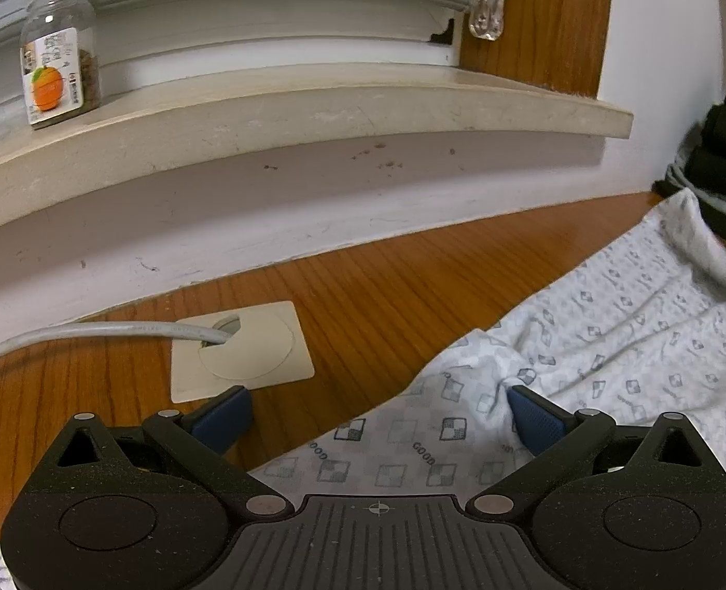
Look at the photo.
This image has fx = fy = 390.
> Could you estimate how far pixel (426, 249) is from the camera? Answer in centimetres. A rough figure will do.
About 26 centimetres.
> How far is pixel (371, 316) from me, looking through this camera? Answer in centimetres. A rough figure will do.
The camera is 21 centimetres from pixel (371, 316).
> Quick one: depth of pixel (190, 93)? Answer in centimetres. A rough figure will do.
Roughly 15 centimetres from the viewpoint.
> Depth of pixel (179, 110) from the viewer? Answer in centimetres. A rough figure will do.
13 centimetres.
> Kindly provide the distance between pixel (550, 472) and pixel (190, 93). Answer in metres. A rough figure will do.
Just about 0.20 metres.
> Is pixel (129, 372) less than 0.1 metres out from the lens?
no
